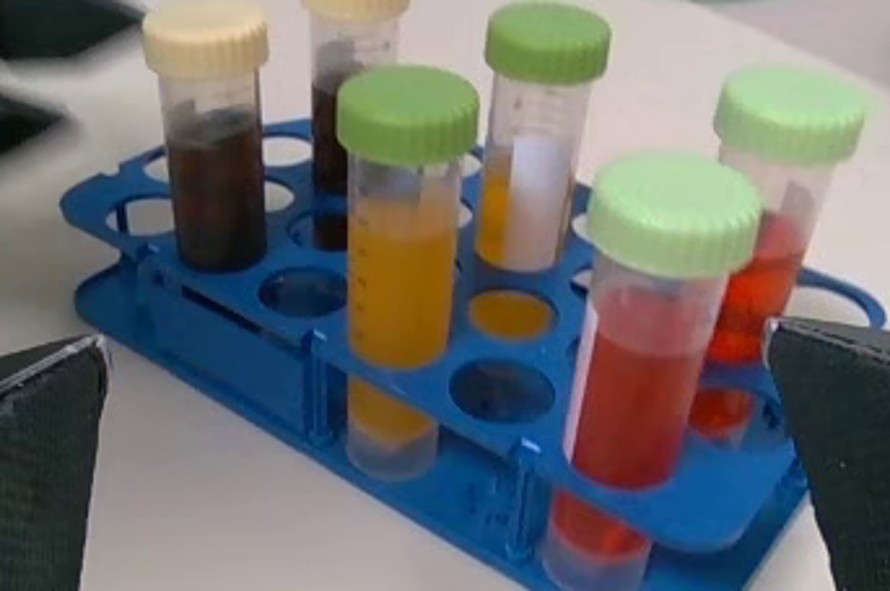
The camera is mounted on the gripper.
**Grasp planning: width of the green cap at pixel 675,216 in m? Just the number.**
0.034

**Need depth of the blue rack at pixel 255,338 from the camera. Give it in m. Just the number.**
0.312

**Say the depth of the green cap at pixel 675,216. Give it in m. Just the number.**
0.207

